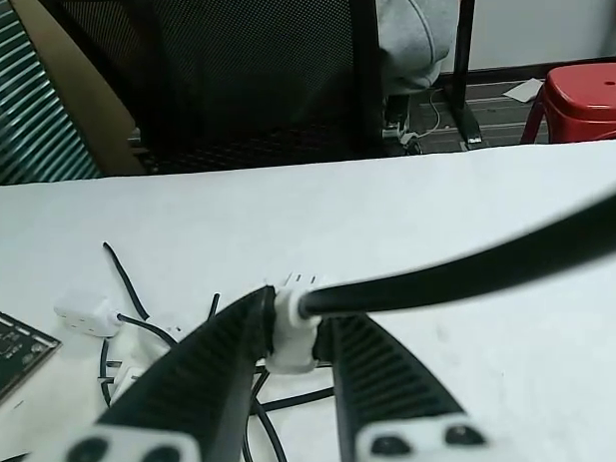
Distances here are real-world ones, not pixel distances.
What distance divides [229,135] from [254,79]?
0.120 meters

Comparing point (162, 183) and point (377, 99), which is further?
point (377, 99)

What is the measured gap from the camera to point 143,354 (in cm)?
31.6

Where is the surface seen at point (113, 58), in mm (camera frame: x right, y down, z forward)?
(-265, -235, 622)

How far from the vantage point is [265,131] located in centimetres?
70.9

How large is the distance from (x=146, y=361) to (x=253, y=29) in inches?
16.75

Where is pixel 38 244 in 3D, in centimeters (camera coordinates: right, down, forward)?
(-25.6, 1.3, 43.5)

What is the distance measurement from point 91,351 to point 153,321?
5.4 centimetres

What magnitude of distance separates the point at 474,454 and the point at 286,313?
5.9 cm

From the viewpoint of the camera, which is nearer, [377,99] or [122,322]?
[122,322]

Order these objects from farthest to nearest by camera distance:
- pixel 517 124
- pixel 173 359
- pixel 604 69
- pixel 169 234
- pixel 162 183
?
1. pixel 517 124
2. pixel 604 69
3. pixel 162 183
4. pixel 169 234
5. pixel 173 359

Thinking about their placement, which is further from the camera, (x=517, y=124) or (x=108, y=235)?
(x=517, y=124)

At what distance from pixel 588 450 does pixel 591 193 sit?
0.746ft

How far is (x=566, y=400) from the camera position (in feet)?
0.844

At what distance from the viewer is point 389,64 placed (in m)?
0.656

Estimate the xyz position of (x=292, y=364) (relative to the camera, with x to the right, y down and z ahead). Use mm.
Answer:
(-4, 37, 125)

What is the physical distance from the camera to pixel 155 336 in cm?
30.4

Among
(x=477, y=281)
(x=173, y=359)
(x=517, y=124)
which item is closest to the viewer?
(x=477, y=281)

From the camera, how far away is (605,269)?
0.322 m

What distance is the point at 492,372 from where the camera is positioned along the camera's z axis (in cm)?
27.6

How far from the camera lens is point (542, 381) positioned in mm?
268

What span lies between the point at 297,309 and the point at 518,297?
0.250 metres

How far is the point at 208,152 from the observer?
733 mm
